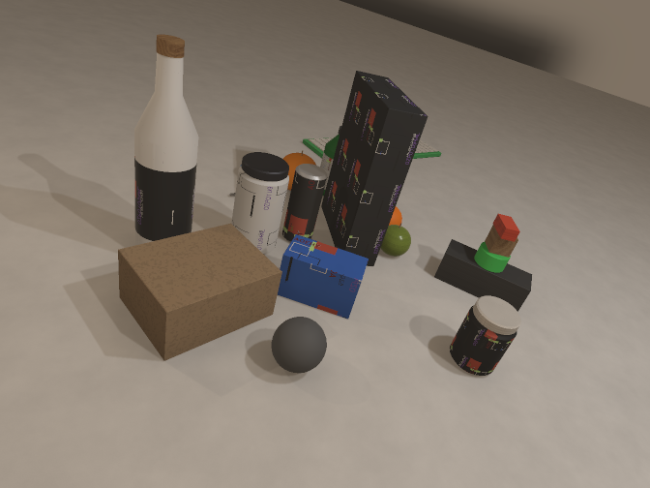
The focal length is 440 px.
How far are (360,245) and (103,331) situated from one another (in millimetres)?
390

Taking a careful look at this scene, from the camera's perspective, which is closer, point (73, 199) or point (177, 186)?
point (177, 186)

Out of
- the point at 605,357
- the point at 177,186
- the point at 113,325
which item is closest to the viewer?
the point at 113,325

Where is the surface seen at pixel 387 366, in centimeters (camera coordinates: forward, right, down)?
(58.1, 8.4, 16.4)

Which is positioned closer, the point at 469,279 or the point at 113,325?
the point at 113,325

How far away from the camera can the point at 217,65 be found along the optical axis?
156.8 cm

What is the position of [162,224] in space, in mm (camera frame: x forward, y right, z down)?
(609, -220, -27)

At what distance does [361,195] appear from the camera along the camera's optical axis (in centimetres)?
67.8

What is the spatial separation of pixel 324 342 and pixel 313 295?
0.120m

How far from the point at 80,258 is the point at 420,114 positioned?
0.512 m

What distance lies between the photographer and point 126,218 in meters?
0.721

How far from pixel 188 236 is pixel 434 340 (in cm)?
38.0

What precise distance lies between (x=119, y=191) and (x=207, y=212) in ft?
0.498

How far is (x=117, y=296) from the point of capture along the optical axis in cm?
58.0

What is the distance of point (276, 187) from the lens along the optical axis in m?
0.649

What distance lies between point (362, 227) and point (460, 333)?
8.98 inches

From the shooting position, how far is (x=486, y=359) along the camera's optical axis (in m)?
0.577

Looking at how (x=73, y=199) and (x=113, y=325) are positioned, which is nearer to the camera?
(x=113, y=325)

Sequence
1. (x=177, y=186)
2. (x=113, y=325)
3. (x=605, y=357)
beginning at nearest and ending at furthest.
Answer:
(x=113, y=325), (x=177, y=186), (x=605, y=357)

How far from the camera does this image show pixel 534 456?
0.513 meters

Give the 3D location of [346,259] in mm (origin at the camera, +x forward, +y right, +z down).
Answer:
(632, 32, 23)

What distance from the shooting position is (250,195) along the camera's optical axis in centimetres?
65.2

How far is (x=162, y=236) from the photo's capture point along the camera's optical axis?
0.621 m
